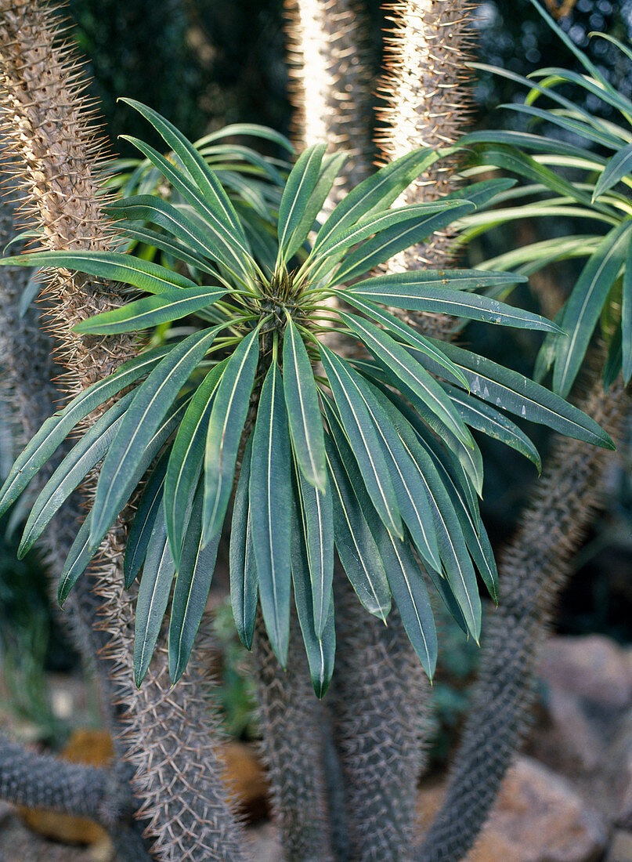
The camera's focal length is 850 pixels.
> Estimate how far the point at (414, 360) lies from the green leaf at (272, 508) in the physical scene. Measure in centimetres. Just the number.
16.4
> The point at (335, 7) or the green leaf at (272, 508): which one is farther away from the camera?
point at (335, 7)
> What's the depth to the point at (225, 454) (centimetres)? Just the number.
62.3
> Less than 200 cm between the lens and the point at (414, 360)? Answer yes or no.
yes
